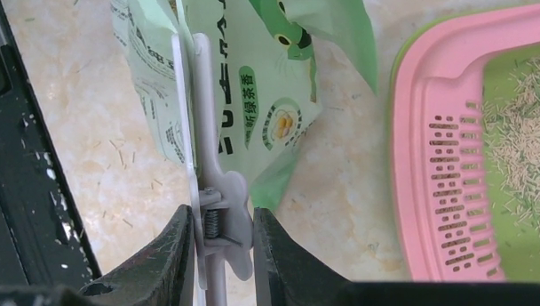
Taking depth into account, the surface at (x=529, y=154) and the surface at (x=294, y=253) are 15.8 inches apart.
From the viewpoint of this photo, the surface at (x=379, y=113) is 16.1 inches away.
From the lens, the surface at (x=294, y=253) is about 3.8 inches away.
Between the surface at (x=63, y=301) and the surface at (x=13, y=10), the distance is 18.5 inches.
A straight line from the surface at (x=92, y=153) to the surface at (x=379, y=113) would be 11.8 inches long.
The distance between the camera and the surface at (x=529, y=154) comes out to 16.0 inches.
The camera is separated from the surface at (x=63, y=301) by 1.4 inches.
